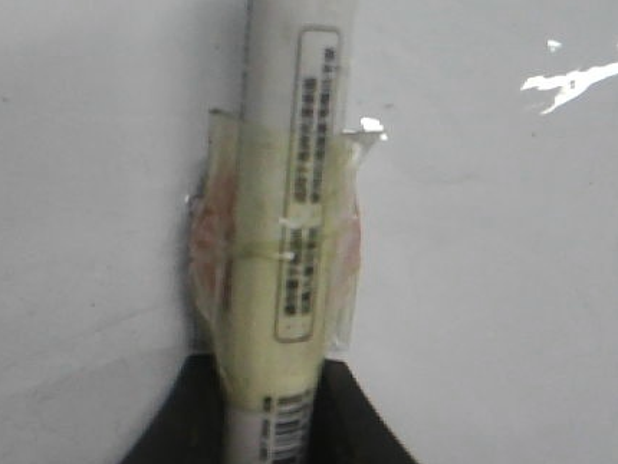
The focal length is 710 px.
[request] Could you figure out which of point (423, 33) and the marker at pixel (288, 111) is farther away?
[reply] point (423, 33)
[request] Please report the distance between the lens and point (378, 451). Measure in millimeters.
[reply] 87
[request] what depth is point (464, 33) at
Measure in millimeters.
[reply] 133
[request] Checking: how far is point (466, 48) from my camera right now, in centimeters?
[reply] 13.3
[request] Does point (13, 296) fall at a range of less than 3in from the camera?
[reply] No
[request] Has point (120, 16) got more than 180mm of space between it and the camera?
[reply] No
